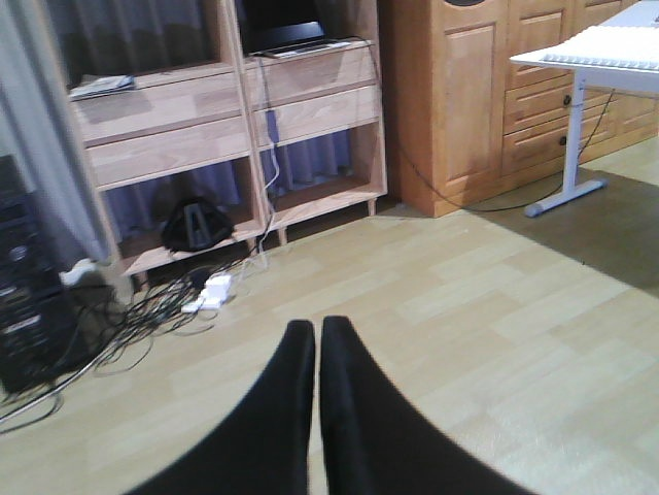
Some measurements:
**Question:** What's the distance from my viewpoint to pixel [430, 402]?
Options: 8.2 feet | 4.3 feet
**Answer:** 4.3 feet

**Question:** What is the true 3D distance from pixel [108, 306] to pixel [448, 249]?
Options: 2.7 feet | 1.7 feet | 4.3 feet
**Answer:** 4.3 feet

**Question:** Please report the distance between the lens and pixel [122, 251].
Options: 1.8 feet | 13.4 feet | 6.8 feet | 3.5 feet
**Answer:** 6.8 feet

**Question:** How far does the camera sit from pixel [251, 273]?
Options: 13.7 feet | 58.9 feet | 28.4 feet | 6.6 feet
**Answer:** 6.6 feet

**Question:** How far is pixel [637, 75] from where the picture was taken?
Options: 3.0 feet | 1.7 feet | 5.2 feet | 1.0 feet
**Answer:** 5.2 feet

